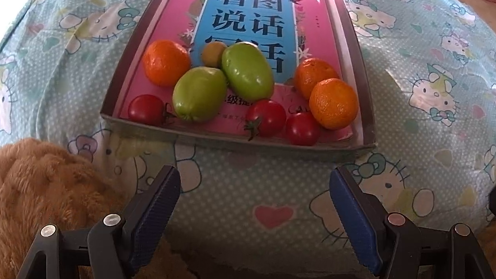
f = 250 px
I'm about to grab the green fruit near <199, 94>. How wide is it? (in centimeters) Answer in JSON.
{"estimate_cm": 4.0}
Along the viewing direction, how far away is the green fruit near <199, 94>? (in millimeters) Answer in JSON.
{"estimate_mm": 173}
